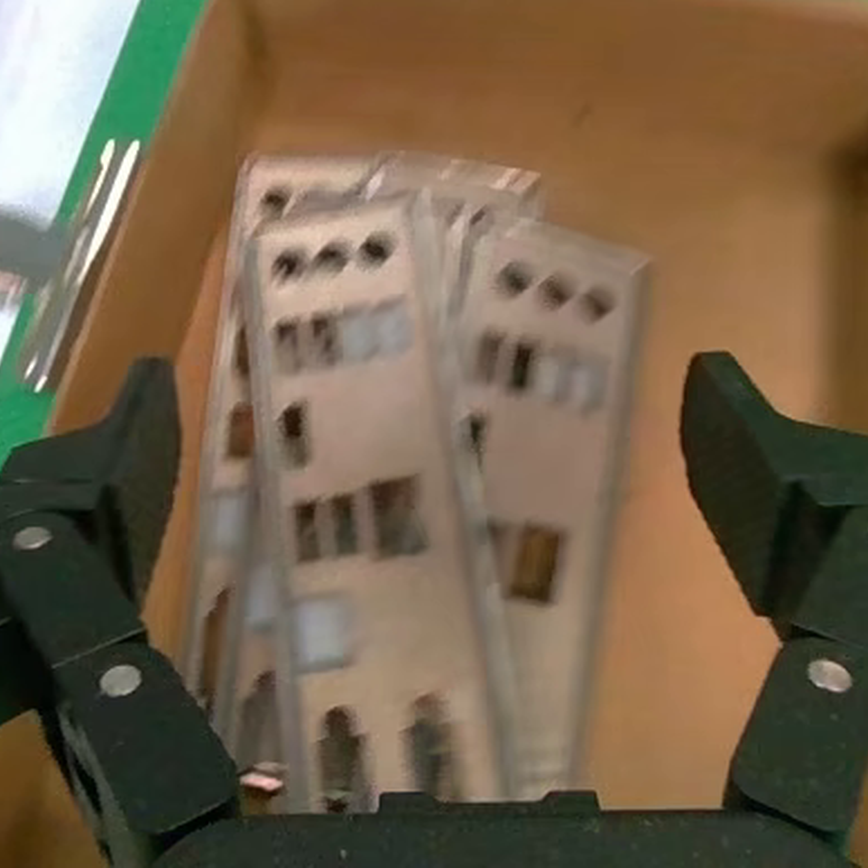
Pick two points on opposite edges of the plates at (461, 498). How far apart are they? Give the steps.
Physical size ≈ 9.9 cm
Opposite edges: (205, 467), (613, 517)
Size in pixels = √((613 − 205)² + (517 − 467)²) = 411 px
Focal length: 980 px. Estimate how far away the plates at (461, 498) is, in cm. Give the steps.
Depth = focal length × physical size ÷ size in pixels = 980 × 9.9 ÷ 411 = 23.6 cm
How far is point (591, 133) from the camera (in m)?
0.277
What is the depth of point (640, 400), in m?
0.247
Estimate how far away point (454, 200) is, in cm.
26.6
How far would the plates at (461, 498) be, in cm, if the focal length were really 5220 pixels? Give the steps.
Depth = focal length × physical size ÷ size in pixels = 5220 × 9.9 ÷ 411 = 125.7 cm
